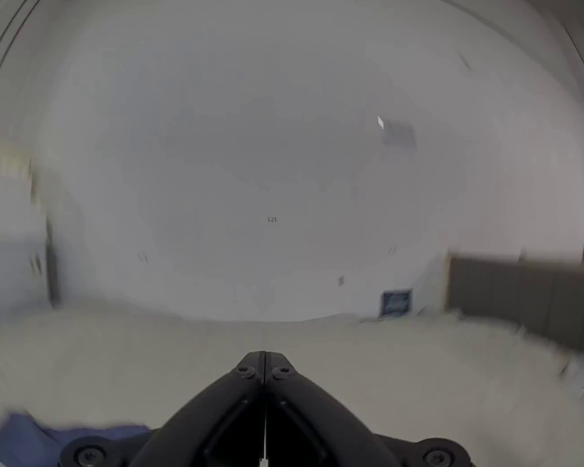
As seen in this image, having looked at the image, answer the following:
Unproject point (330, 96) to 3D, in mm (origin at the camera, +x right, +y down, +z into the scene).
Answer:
(219, -738, 1233)

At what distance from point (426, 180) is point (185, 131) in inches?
51.48

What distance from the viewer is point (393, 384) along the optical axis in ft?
1.588

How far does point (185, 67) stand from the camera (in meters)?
1.170

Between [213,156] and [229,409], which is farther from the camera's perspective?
[213,156]

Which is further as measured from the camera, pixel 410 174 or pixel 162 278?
pixel 410 174

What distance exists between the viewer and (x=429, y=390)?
42.9 cm

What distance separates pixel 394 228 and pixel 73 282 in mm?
1809

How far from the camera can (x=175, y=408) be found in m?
0.432

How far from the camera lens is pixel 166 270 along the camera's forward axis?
1122mm

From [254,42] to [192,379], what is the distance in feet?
5.445

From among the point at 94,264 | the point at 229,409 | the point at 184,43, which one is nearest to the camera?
the point at 229,409

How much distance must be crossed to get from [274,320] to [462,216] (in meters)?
1.200

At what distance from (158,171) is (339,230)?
0.951 meters

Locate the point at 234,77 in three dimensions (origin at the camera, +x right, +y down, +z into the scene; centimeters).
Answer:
(-29.6, -86.1, 119.2)

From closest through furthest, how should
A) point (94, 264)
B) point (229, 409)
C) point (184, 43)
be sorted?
point (229, 409) < point (94, 264) < point (184, 43)

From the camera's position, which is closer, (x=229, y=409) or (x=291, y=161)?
(x=229, y=409)

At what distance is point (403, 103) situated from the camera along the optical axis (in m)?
1.271

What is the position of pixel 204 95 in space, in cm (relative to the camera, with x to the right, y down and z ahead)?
(-45.3, -75.3, 117.4)

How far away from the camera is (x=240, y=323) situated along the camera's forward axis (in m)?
1.099

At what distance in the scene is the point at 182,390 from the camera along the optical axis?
1.680 ft

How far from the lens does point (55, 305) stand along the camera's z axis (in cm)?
104.0

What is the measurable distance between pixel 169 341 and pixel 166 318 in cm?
29.8
